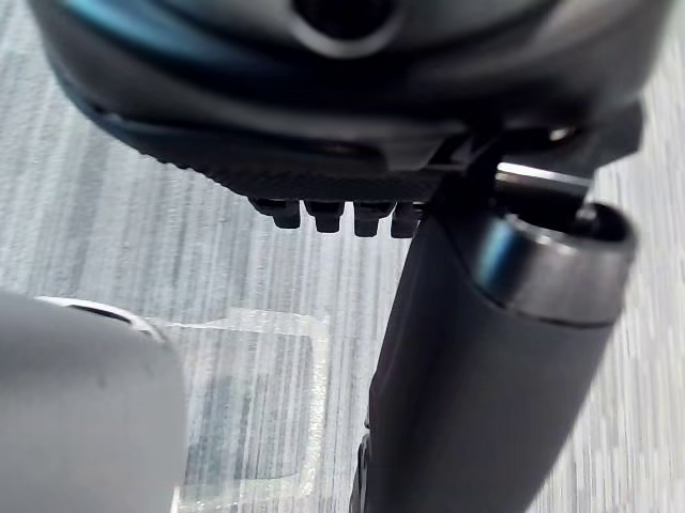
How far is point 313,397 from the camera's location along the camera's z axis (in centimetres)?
58.9

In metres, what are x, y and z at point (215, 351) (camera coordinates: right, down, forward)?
(-0.228, 0.127, 0.521)

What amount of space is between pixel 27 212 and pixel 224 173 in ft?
1.885

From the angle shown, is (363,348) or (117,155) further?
(363,348)

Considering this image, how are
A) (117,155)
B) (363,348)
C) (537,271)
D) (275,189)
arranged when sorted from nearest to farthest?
(537,271) < (275,189) < (117,155) < (363,348)

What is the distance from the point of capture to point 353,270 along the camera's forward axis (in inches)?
25.41

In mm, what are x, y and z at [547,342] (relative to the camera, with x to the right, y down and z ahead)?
(26, 9, 43)

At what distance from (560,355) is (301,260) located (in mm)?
571

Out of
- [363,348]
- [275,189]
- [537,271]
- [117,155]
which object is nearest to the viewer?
[537,271]

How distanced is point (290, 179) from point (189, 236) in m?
0.530

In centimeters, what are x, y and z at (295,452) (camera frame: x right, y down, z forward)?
(-10.6, 31.8, 56.7)

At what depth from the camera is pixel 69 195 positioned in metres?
0.454

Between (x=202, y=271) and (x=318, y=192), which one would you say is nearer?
(x=318, y=192)

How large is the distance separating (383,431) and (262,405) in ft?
1.802

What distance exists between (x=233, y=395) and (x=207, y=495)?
150 mm

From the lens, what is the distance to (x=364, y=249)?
2.165 ft

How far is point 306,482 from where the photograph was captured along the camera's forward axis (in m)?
0.570

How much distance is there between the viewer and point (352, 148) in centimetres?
4.5

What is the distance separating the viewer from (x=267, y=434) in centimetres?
54.7

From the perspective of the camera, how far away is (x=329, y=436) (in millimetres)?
596

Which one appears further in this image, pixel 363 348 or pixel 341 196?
pixel 363 348

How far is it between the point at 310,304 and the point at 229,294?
5.68 inches

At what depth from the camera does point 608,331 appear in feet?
0.172
